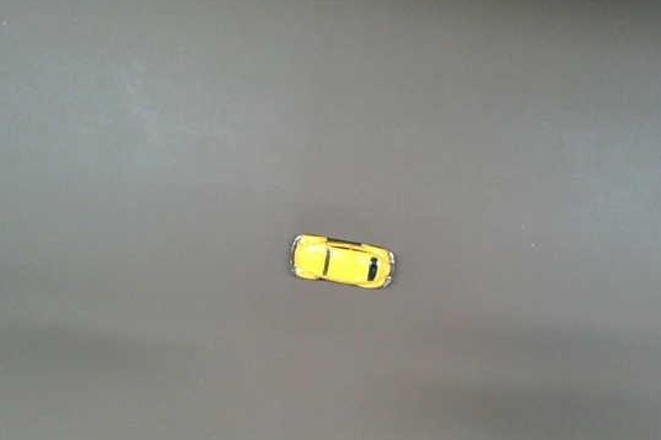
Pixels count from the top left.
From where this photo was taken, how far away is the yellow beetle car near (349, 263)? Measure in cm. 50 centimetres from the camera.
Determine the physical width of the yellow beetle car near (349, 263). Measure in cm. 4 centimetres, roughly.
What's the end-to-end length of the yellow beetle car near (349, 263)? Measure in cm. Roughly 11 centimetres at its longest.
